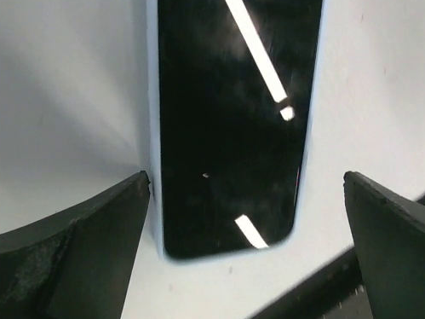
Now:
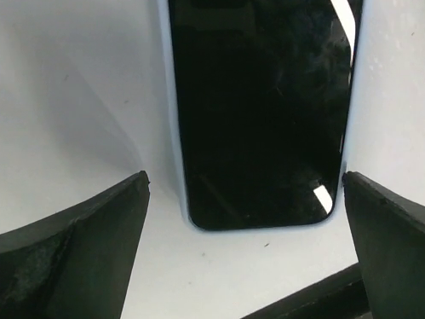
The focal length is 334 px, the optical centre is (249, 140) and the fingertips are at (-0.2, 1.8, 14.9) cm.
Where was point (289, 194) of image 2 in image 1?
[254, 220]
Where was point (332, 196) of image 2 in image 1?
[291, 217]
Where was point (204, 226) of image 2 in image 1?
[177, 255]
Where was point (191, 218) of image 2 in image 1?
[165, 249]
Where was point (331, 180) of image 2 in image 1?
[291, 203]
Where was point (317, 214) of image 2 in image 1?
[279, 235]
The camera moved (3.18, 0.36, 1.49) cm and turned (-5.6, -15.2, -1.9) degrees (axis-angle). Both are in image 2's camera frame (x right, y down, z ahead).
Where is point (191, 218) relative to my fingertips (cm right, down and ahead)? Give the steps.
In image 1: (165, 249)
Lens distortion: small
With the camera's turn undone = (165, 249) rotated by (5.6, 15.2, 1.9) degrees = (254, 210)
Parallax in x = 254 − 191 = 63 px
Pixels from centre = 254 − 249 = 5 px
Depth = (focal length × move right − pixels from centre × move ahead) ÷ parallax = (334 × 3.18 − 5 × 1.49) ÷ 63 = (1062.12 − 7.45) ÷ 63 = 1054.67 ÷ 63 = 16.7 cm
Right of the camera = (x − centre x) × depth ÷ focal length = (191 − 249) × 16.7 ÷ 334 = -2.9 cm
Down from the camera = (y − centre y) × depth ÷ focal length = (218 − 140) × 16.7 ÷ 334 = 3.9 cm
Offset = (right, down, depth) − fingertips = (-2.9, 3.9, 16.7) − (-0.2, 1.8, 14.9) = (-2.7, 2.1, 1.8) cm
Between the fingers? no
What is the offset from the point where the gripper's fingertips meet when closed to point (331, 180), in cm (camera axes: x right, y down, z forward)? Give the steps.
In image 1: (291, 203)
Lens distortion: small
With the camera's turn undone = (291, 203) rotated by (5.6, 15.2, 1.9) degrees = (383, 176)
Parallax in x = 383 − 331 = 52 px
Pixels from centre = 383 − 249 = 134 px
Depth = (focal length × move right − pixels from centre × move ahead) ÷ parallax = (334 × 3.18 − 134 × 1.49) ÷ 52 = (1062.12 − 199.66) ÷ 52 = 862.46 ÷ 52 = 16.6 cm
Right of the camera = (x − centre x) × depth ÷ focal length = (331 − 249) × 16.6 ÷ 334 = 4.1 cm
Down from the camera = (y − centre y) × depth ÷ focal length = (180 − 140) × 16.6 ÷ 334 = 2.0 cm
Offset = (right, down, depth) − fingertips = (4.1, 2.0, 16.6) − (-0.2, 1.8, 14.9) = (4.3, 0.2, 1.7) cm
Between the fingers? maybe
